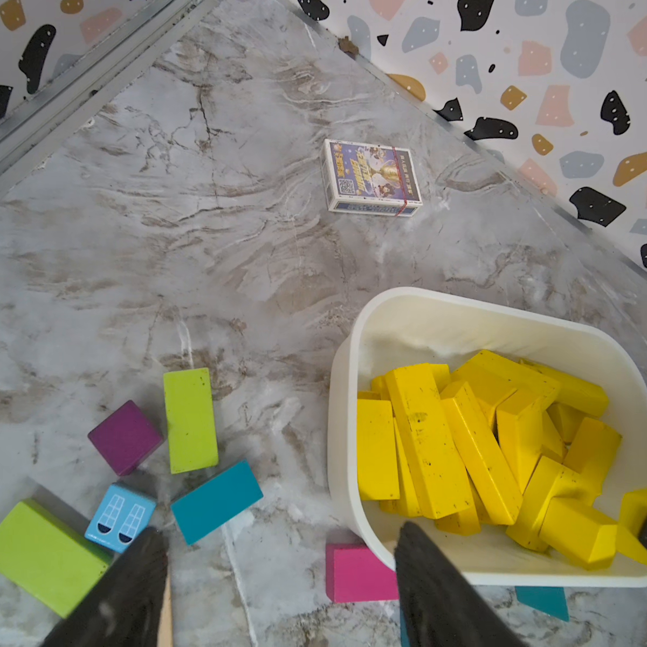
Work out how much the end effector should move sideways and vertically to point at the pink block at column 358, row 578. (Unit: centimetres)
4.8cm right, then 14.2cm down
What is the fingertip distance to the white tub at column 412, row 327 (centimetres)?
around 21.5cm
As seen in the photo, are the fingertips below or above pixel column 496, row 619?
above
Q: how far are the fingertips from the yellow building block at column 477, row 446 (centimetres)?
around 19.1cm
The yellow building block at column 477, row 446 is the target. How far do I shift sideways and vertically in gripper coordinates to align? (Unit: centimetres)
12.7cm right, then 7.9cm down
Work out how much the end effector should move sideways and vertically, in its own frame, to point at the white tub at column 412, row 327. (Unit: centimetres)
9.9cm right, then 3.1cm down
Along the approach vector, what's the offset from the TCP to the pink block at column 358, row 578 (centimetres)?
around 7.8cm
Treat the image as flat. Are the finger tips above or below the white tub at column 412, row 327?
below
